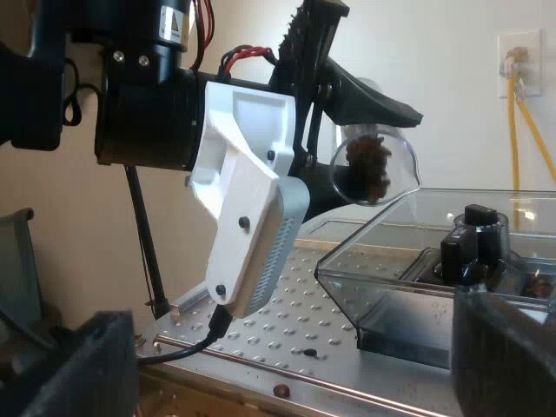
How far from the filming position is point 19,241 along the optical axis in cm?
126.6

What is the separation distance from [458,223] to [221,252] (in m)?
0.17

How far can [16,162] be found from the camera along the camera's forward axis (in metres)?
2.02

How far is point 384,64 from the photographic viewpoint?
1149 mm

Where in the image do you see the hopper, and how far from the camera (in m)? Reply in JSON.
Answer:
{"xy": [365, 279], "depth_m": 0.301}

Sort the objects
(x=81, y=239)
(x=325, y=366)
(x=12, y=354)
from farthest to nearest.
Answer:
(x=81, y=239) > (x=12, y=354) > (x=325, y=366)

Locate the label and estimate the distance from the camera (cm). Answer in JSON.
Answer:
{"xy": [174, 21], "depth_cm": 29.0}

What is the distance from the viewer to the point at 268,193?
25.0 cm

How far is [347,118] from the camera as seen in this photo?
31.5 cm

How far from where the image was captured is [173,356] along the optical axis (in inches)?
13.32

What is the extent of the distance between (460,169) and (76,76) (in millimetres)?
971

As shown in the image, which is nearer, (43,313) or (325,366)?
(325,366)

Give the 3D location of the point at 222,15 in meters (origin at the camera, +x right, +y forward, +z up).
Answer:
(-0.157, 1.336, 0.508)

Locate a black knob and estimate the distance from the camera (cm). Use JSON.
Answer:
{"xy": [473, 236], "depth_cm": 34.7}

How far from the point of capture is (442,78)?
1092 mm

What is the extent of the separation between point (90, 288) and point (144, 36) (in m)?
1.91

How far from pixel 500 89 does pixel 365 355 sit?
2.837 ft

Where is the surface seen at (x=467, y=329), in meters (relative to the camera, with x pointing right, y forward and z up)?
(0.034, 0.100, -0.021)

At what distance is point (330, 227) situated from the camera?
21.71 inches

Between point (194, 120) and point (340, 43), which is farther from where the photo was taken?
point (340, 43)
